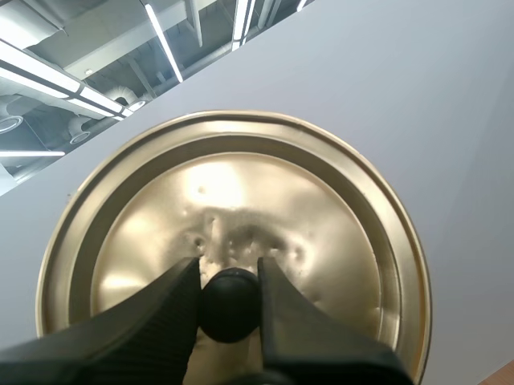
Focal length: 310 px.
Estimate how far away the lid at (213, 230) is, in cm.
13.7
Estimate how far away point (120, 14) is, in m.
2.086
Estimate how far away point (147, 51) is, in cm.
266.9
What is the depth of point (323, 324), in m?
0.068
